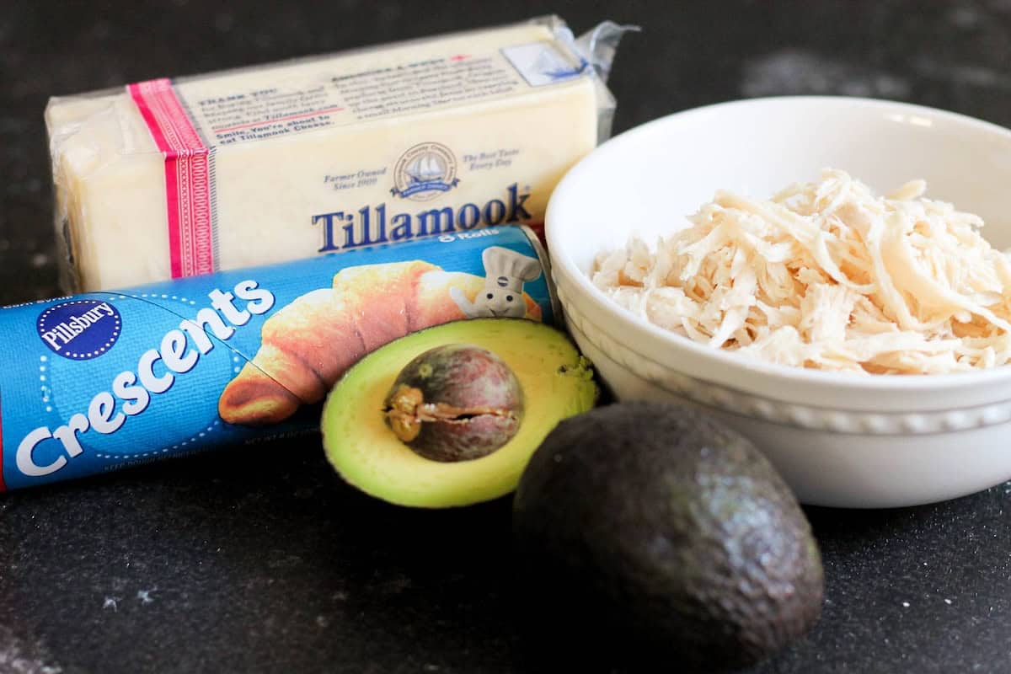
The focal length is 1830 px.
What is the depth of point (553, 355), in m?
0.507
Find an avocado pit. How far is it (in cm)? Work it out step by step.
Location: (455, 403)
Endpoints: (383, 410), (521, 396)
Apparent size = √((521 - 383)² + (410 - 396)²) = 139 px
Actual size ≈ 3.6 cm
Distance from the camera = focal length · actual size / apparent size = 1830 · 3.6 / 139 = 47.4 cm
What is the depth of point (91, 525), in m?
0.499
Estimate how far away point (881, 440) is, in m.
0.462
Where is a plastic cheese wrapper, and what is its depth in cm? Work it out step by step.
Location: (324, 151)
Endpoints: (57, 203), (612, 98)
Apparent size = √((612 - 57)² + (203 - 98)²) = 565 px
Actual size ≈ 16.9 cm
Distance from the camera = focal length · actual size / apparent size = 1830 · 16.9 / 565 = 54.7 cm
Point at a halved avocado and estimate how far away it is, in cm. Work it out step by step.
Location: (468, 478)
Endpoints: (328, 457), (590, 365)
Apparent size = √((590 - 328)² + (457 - 365)²) = 278 px
Actual size ≈ 7.4 cm
Distance from the camera = focal length · actual size / apparent size = 1830 · 7.4 / 278 = 48.7 cm
